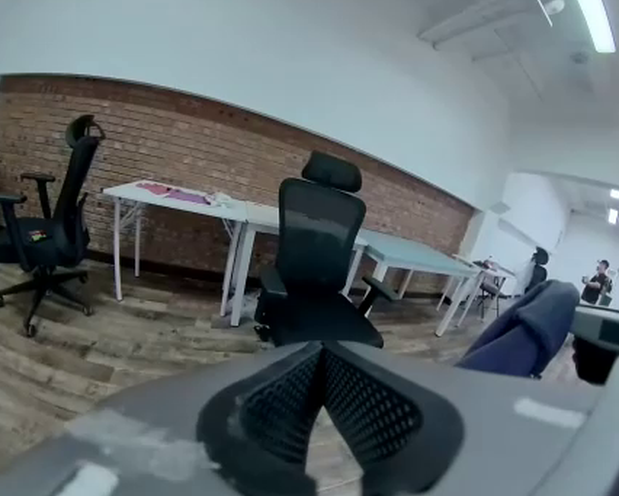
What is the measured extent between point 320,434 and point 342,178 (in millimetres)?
1247

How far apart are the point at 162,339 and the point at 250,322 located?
585 millimetres

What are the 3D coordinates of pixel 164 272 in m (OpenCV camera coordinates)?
(-1.202, 0.217, 1.645)

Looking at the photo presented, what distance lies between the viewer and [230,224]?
4.412ft

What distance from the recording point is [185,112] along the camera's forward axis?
1289 millimetres

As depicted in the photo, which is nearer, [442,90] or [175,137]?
[175,137]

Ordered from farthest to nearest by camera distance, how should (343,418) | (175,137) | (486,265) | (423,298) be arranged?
1. (423,298)
2. (486,265)
3. (175,137)
4. (343,418)

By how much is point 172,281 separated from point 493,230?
386.8 centimetres

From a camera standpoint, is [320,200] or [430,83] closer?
[320,200]

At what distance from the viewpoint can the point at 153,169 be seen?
136.1cm

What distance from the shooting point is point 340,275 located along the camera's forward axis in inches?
48.24

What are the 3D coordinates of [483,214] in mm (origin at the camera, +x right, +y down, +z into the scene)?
(2320, -425, 2434)

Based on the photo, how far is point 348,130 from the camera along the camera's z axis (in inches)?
61.91

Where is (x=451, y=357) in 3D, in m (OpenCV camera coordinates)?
(1.231, 0.976, 1.619)

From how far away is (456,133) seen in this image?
1.876m

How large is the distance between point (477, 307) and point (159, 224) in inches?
164.29

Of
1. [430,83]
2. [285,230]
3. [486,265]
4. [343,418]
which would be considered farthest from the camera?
[486,265]

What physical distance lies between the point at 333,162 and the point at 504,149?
9.416ft

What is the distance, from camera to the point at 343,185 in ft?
3.723

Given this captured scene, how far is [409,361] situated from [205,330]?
143.9cm

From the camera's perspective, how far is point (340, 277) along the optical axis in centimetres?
122.8

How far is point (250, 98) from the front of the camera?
4.227 feet
